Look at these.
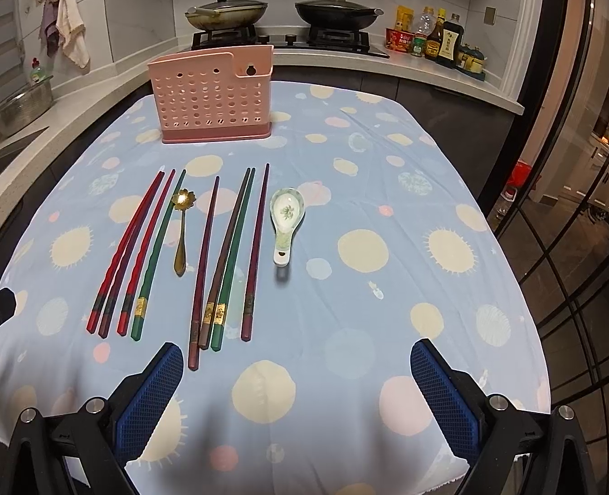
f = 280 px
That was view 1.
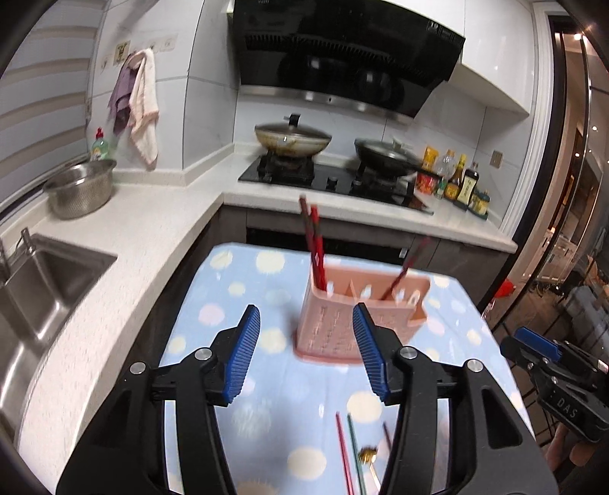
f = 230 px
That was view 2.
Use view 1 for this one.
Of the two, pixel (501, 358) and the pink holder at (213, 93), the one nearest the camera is pixel (501, 358).
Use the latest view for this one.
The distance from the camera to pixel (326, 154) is 46 in.
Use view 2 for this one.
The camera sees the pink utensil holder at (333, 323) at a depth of 11 in.
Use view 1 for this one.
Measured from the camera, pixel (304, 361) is 8 in away.
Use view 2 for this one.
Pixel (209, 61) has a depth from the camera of 22 in.
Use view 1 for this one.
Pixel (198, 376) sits 7 in from the camera.
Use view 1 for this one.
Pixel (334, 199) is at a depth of 13 in.
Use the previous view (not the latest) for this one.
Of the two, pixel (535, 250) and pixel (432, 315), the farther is pixel (535, 250).
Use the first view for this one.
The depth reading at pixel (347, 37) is 34 in.
